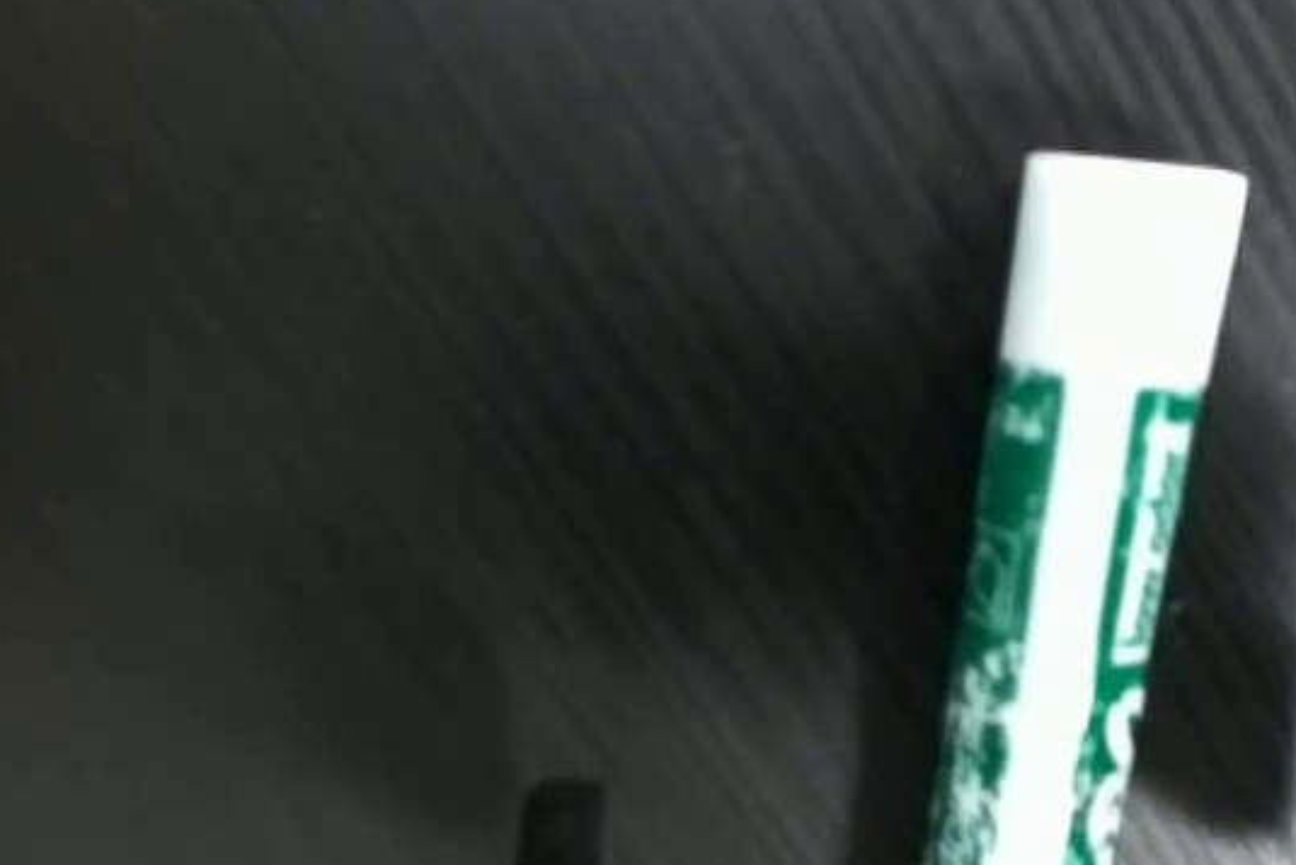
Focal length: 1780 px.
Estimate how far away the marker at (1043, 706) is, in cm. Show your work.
Actual size ≈ 1.6 cm
Endpoints: (953, 690), (1134, 723)
Size in pixels = √((1134 - 953)² + (723 - 690)²) = 184 px
Distance from the camera = focal length × actual size / size in pixels = 1780 × 1.6 / 184 = 15.5 cm
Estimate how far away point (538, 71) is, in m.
0.155
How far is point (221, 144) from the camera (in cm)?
15.6
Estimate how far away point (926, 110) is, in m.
0.156
